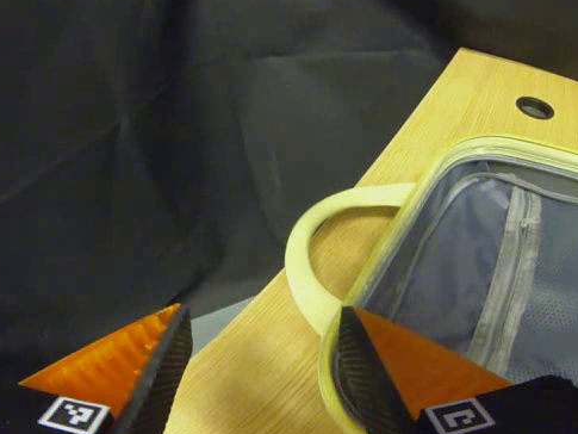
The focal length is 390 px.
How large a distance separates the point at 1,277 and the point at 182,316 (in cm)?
60.8

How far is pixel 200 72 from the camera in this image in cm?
60.5

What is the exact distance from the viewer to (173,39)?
54.0cm

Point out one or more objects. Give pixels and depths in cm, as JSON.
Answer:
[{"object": "handle", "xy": [327, 235], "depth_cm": 31.2}, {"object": "suitcase", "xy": [517, 259], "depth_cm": 25.9}]

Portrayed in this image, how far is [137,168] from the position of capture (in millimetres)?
624

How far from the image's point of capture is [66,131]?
495mm

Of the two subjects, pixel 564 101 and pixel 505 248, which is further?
pixel 564 101

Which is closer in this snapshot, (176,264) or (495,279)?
(495,279)

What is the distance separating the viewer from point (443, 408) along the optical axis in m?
0.076

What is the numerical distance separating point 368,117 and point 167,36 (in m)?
0.401

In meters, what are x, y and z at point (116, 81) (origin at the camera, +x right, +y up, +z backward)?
(-0.269, 0.231, -0.512)

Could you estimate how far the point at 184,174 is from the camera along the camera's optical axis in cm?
70.4

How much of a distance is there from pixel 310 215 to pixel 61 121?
43.3 centimetres

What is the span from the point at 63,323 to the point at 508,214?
80.2 centimetres

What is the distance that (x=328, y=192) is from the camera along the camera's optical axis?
0.813 metres

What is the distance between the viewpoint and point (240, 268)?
94.8cm

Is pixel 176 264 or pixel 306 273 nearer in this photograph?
pixel 306 273

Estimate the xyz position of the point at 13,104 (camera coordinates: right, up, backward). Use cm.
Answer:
(-38.8, 16.4, -41.2)
